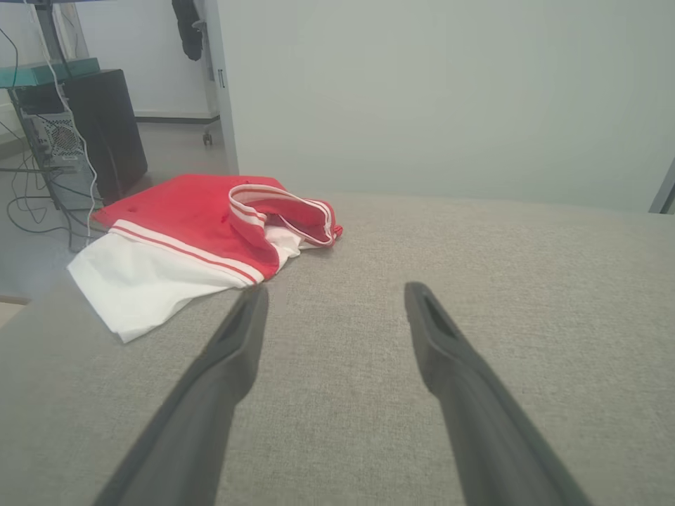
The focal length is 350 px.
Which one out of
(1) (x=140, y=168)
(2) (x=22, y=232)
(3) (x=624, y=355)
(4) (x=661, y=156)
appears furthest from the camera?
(1) (x=140, y=168)

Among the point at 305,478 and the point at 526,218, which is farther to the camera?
the point at 526,218

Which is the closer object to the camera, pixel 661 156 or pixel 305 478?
pixel 305 478

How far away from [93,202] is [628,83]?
5.066 feet

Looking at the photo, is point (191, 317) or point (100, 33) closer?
point (191, 317)

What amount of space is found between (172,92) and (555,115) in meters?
2.37

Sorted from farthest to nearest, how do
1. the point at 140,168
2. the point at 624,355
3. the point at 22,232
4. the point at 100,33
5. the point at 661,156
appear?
1. the point at 100,33
2. the point at 140,168
3. the point at 22,232
4. the point at 661,156
5. the point at 624,355

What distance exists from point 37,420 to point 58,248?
3.963ft

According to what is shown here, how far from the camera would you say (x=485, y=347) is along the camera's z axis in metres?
0.24

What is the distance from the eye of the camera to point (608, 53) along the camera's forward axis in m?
0.61

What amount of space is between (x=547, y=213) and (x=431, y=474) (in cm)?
36.5

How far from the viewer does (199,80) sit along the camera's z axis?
222.4cm

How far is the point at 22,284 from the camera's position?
39.43 inches

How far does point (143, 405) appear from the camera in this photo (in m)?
0.22

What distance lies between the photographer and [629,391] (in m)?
0.21

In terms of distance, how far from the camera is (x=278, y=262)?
318 mm

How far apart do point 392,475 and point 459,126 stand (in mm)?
683

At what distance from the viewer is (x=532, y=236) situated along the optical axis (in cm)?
37.3

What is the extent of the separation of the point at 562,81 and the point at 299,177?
57.1 cm

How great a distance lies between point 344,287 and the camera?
11.84 inches

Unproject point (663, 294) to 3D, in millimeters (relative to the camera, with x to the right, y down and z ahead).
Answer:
(279, 36, 288)

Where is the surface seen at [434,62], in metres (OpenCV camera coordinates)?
(0.184, -0.363, 0.652)

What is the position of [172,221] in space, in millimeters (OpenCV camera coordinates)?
(-160, -31, 339)
